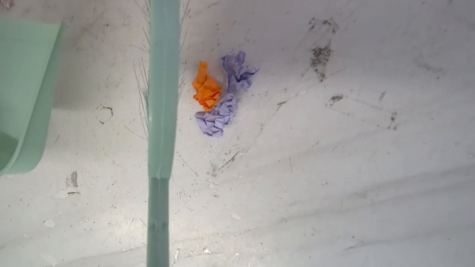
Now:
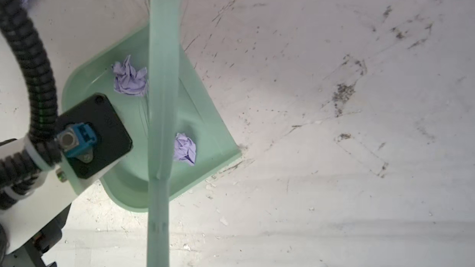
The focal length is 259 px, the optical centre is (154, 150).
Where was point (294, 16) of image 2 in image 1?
[247, 2]
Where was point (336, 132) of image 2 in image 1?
[326, 97]
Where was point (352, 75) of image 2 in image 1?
[324, 36]
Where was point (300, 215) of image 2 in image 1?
[314, 193]
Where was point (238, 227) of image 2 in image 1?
[252, 219]
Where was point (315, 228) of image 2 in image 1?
[335, 202]
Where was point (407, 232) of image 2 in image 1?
[448, 183]
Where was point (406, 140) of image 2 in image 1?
[409, 82]
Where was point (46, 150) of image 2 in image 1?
moved
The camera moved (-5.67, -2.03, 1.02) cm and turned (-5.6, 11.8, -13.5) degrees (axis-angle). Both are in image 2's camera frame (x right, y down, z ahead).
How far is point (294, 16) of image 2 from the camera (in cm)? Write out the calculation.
Same point in image 1: (247, 2)
Lens distortion: small, but non-square pixels can throw off triangulation
Depth by eye: about 22.7 cm
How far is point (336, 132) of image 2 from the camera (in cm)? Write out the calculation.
Same point in image 1: (326, 97)
Lens distortion: small
Without the rotation = (326, 97) rotated by (5.6, -11.8, 13.5) degrees = (269, 110)
Shift in x = 269 - 336 = -67 px
Pixels from centre = 269 - 154 = 115 px
Depth = (focal length * move right - pixels from centre * move ahead) / shift = (259 * (-5.67) - 115 * 1.02) / (-67) = (-1468.53 - 117.3) / (-67) = -1585.83 / (-67) = 23.7 cm
